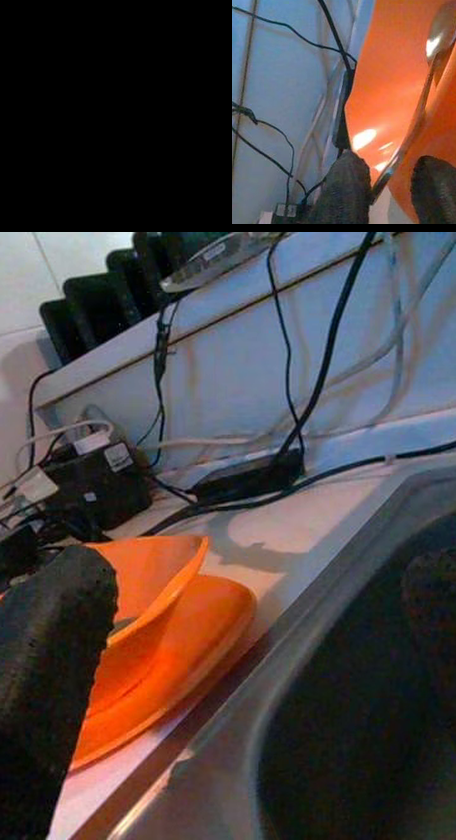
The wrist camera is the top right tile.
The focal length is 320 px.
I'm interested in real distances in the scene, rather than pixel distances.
The direct distance between pixel (x=360, y=79) and pixel (x=393, y=26) works out to 52 mm.
In camera coordinates, pixel (x=351, y=5) has a depth of 543 mm.
The actual distance between pixel (x=364, y=200) and pixel (x=351, y=5) is close to 507 mm.
Looking through the camera, pixel (x=364, y=200) is about 76 mm away.
Measured from the camera, pixel (x=264, y=138) is 572 mm away.
The photo places pixel (x=340, y=203) at a depth of 71 mm.
The depth of pixel (x=360, y=79) is 278 mm.
